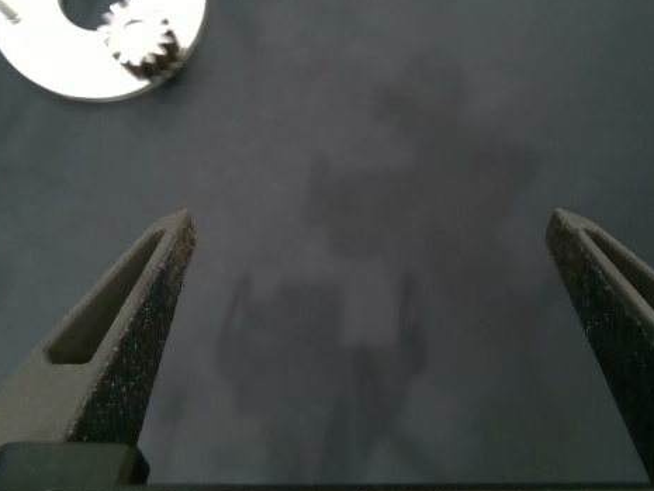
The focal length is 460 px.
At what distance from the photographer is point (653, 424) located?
0.273 ft

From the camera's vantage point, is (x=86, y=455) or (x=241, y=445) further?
(x=241, y=445)

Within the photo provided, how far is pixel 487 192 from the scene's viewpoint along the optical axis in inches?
12.13

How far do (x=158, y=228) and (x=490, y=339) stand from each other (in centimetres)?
24.8

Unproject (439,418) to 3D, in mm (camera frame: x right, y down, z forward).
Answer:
(73, 112, 295)

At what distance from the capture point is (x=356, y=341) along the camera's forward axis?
0.973ft

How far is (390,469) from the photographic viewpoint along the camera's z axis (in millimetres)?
291

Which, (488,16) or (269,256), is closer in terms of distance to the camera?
(269,256)

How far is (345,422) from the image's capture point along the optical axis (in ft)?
0.958

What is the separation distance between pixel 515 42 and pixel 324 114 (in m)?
0.145

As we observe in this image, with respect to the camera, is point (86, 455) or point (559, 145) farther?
point (559, 145)

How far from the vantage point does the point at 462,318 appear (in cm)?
30.1

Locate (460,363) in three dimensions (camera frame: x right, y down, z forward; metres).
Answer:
(0.087, 0.077, 0.298)

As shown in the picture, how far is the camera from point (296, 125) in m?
0.306

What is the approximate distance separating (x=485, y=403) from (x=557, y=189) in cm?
15.2

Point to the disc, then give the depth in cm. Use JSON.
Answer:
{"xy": [41, 62], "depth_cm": 29.4}

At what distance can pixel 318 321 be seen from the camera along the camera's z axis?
0.973ft

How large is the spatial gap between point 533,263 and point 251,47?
241 mm
